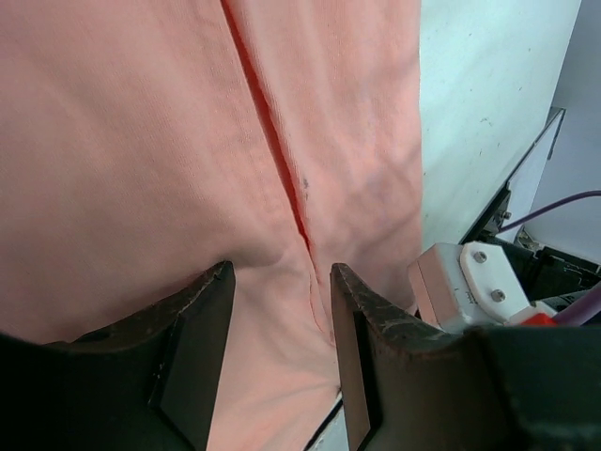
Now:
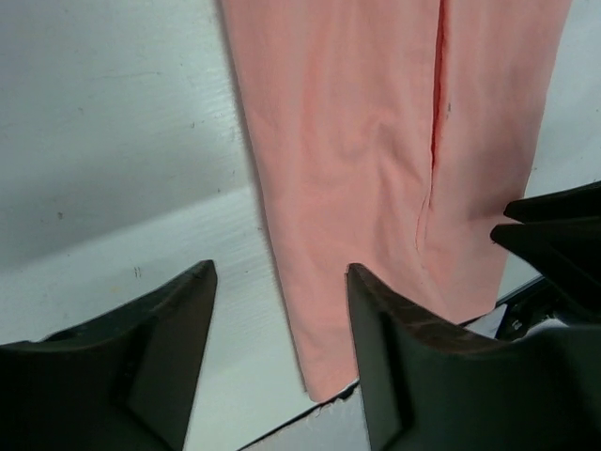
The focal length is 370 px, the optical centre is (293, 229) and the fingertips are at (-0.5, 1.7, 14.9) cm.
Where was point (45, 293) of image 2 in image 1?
out of view
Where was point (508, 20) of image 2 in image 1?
[350, 45]
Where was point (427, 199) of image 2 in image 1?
[314, 279]
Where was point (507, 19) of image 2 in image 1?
[349, 44]
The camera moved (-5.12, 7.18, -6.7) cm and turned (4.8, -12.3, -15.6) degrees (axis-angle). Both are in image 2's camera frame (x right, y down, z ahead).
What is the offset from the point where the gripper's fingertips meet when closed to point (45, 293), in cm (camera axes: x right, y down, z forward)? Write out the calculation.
In image 1: out of view, so can't triangulate
Depth by eye ≈ 16.8 cm
Right of the camera ≈ -11.4 cm
Down from the camera ≈ 3.0 cm
From the fingertips = (right, down, depth) − fingertips = (-11.4, 3.0, 16.8) − (-0.5, 1.7, 14.9) = (-10.9, 1.3, 1.9) cm
Between the fingers? no
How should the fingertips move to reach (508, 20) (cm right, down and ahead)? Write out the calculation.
In image 1: (350, 45)
Lens distortion: small
With the camera's turn undone = (350, 45) rotated by (-4.8, 12.3, 15.6) degrees = (477, 104)
Shift in y = 104 − 20 = 84 px
Pixels from centre = 104 − 229 = -125 px
Depth = (focal length × move down − pixels from centre × move ahead) / shift = (370 × 7.18 − (-125) × (-6.7)) / 84 = (2656.6 − 837.5) / 84 = 1819.1 / 84 = 21.7 cm
Right of the camera ≈ 12.8 cm
Down from the camera ≈ -12.4 cm
From the fingertips = (right, down, depth) − fingertips = (12.8, -12.4, 21.7) − (-0.5, 1.7, 14.9) = (13.3, -14.1, 6.8) cm
Between the fingers? no
